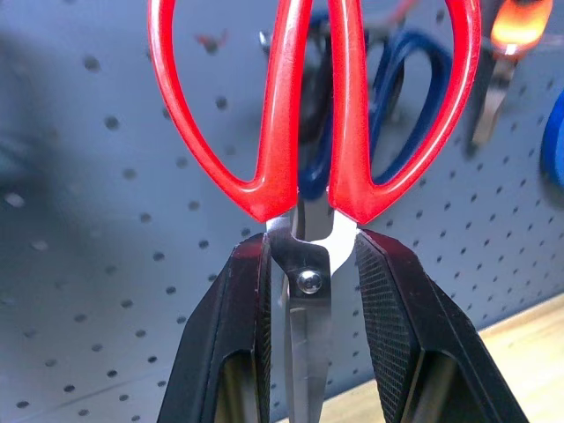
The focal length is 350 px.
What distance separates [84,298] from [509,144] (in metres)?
0.311

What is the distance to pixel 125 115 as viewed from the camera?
6.48 inches

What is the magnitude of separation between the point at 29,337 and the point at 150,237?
0.313 ft

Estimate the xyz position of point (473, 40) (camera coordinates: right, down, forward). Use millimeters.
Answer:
(47, -43, 85)

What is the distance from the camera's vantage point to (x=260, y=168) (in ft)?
0.304

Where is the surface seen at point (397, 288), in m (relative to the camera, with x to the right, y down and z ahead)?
(0.024, 0.016, 0.073)

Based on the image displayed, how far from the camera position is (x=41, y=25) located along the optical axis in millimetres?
139

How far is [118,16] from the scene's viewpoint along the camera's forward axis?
14.6 centimetres

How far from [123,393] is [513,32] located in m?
0.333

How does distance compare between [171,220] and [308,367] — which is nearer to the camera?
[308,367]

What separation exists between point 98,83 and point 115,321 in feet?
0.469

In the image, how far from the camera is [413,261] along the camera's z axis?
82mm

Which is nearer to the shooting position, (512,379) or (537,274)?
(512,379)

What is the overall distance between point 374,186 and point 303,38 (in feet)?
0.136

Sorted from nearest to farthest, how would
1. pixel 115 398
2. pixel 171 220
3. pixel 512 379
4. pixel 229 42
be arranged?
pixel 229 42
pixel 171 220
pixel 115 398
pixel 512 379

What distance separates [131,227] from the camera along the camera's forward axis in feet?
0.630

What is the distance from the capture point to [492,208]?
0.940 ft

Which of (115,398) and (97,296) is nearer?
(97,296)

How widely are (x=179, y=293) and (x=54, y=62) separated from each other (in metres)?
0.142

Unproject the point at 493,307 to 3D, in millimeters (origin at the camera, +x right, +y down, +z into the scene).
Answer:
(223, 99, 363)

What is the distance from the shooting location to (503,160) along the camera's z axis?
0.266m

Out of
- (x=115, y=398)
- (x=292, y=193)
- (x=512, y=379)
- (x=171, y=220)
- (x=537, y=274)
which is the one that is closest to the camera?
(x=292, y=193)

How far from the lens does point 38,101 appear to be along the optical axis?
0.151m
